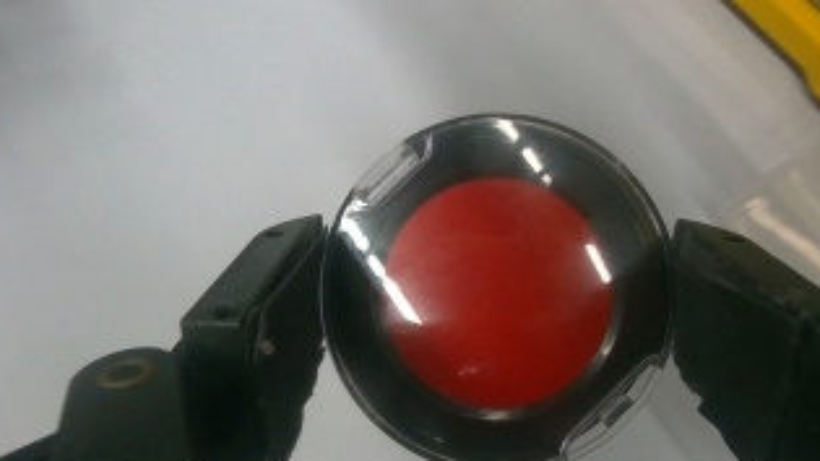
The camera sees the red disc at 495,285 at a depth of 3 inches.
